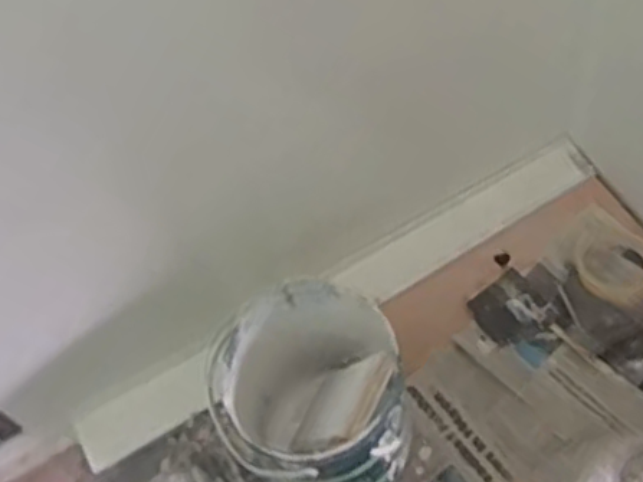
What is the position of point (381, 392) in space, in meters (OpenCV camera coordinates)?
(0.060, 0.136, 0.836)

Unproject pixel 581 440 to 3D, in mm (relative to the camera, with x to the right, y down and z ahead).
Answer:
(284, 212, 957)

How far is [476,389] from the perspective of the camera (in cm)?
103.2

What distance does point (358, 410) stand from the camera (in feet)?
2.737

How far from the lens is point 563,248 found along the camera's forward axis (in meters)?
1.091

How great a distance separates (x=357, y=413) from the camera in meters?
0.834

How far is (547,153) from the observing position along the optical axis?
3.690 feet

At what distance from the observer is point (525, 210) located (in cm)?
115.9

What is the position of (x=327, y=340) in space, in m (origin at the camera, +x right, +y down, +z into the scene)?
(0.011, 0.099, 0.936)

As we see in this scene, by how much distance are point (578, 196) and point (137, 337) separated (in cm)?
58.3

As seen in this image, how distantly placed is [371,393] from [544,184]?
45.0 cm

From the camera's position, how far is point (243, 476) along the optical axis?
1011 millimetres

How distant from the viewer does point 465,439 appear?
3.270 ft

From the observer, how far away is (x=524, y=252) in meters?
1.105

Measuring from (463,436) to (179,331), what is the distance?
353 millimetres
